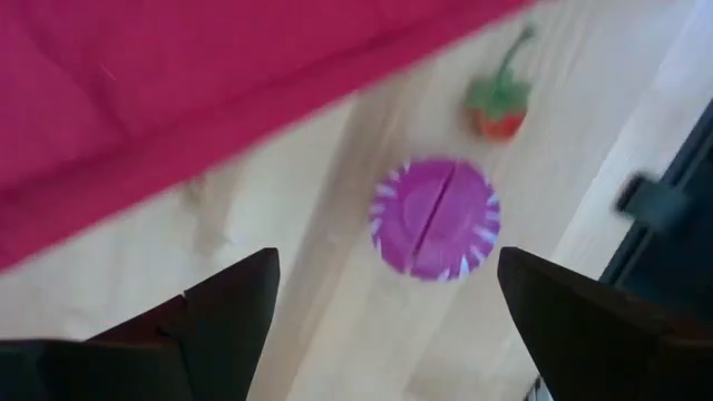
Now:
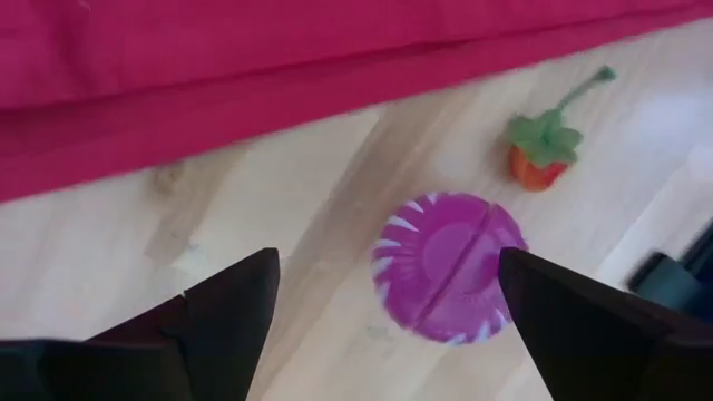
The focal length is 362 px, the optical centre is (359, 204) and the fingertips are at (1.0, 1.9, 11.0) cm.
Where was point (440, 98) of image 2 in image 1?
[403, 75]
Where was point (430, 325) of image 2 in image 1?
[421, 269]
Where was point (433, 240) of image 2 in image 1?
[410, 199]
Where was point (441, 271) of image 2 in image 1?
[420, 223]
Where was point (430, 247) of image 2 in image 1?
[408, 205]
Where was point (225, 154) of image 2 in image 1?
[237, 160]
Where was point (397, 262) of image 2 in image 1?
[385, 222]
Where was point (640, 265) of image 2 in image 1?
[621, 192]
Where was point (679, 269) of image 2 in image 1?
[663, 189]
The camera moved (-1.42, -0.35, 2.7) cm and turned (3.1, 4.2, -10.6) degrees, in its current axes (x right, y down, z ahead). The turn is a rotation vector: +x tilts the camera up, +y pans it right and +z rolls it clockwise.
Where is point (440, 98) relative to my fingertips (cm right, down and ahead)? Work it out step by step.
Same point in image 1: (403, 75)
Lens distortion: small
Corrected for the turn = (403, 75) rotated by (-3.1, -4.2, 10.6) degrees = (396, 105)
Shift in x = 396 − 440 = -44 px
Pixels from centre = 396 − 359 = 37 px
Depth = (focal length × move right − pixels from centre × move ahead) ÷ shift = (362 × (-1.42) − 37 × 2.7) ÷ (-44) = (-514.04 − 99.9) ÷ (-44) = -613.94 ÷ (-44) = 14.0 cm
Right of the camera = (x − centre x) × depth ÷ focal length = (440 − 359) × 14.0 ÷ 362 = 3.1 cm
Down from the camera = (y − centre y) × depth ÷ focal length = (98 − 204) × 14.0 ÷ 362 = -4.1 cm
From the fingertips = (right, down, depth) − fingertips = (3.1, -4.1, 14.0) − (1.0, 1.9, 11.0) = (2.1, -6.0, 3.0) cm
Between the fingers? no
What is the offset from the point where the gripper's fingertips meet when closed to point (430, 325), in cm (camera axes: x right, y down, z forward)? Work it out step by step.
Same point in image 1: (421, 269)
Lens distortion: small
Corrected for the turn = (421, 269) rotated by (-3.1, -4.2, 10.6) degrees = (380, 297)
Shift in x = 380 − 430 = -50 px
Pixels from centre = 380 − 359 = 21 px
Depth = (focal length × move right − pixels from centre × move ahead) ÷ shift = (362 × (-1.42) − 21 × 2.7) ÷ (-50) = (-514.04 − 56.7) ÷ (-50) = -570.74 ÷ (-50) = 11.4 cm
Right of the camera = (x − centre x) × depth ÷ focal length = (430 − 359) × 11.4 ÷ 362 = 2.2 cm
Down from the camera = (y − centre y) × depth ÷ focal length = (325 − 204) × 11.4 ÷ 362 = 3.8 cm
From the fingertips = (right, down, depth) − fingertips = (2.2, 3.8, 11.4) − (1.0, 1.9, 11.0) = (1.2, 1.9, 0.4) cm
Between the fingers? no
